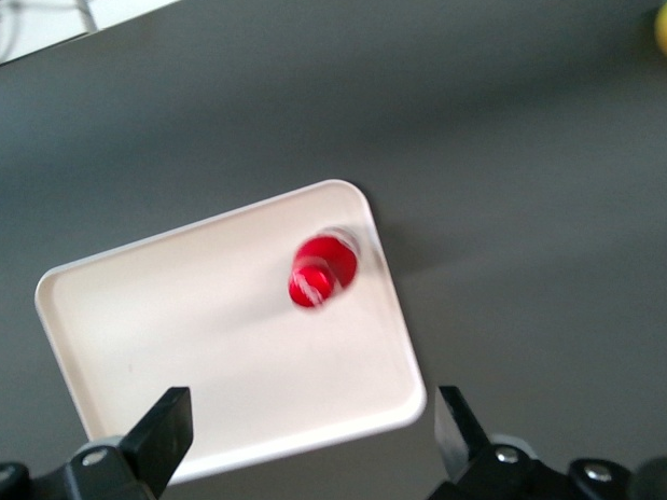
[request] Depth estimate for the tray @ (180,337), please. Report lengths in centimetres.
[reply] 44.3 centimetres
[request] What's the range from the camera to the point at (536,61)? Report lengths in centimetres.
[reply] 39.1 centimetres
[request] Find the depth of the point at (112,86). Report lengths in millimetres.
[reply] 421 millimetres
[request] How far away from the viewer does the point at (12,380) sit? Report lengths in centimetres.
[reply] 46.2 centimetres
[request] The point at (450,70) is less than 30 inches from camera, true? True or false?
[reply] true
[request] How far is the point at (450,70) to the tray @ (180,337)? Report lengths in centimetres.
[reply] 38.7 centimetres
